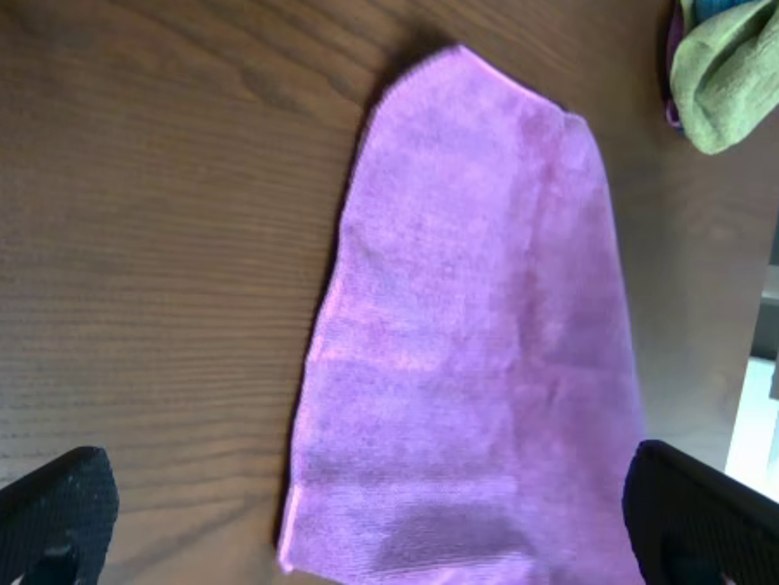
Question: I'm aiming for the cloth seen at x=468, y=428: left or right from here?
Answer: Right.

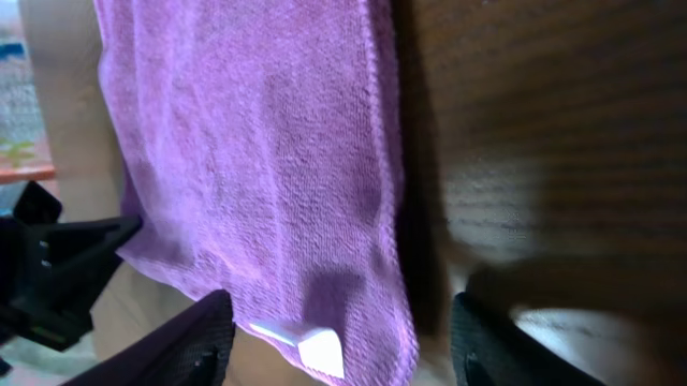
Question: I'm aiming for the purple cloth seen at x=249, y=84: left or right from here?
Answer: Left.

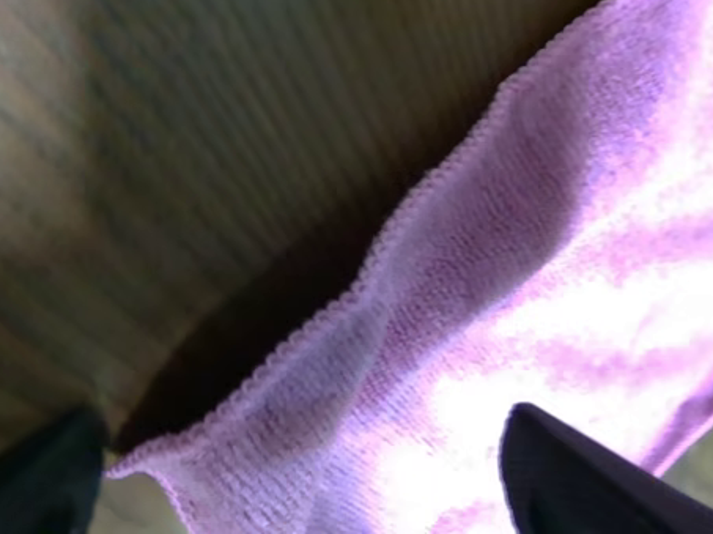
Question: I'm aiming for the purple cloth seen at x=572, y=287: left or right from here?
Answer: Right.

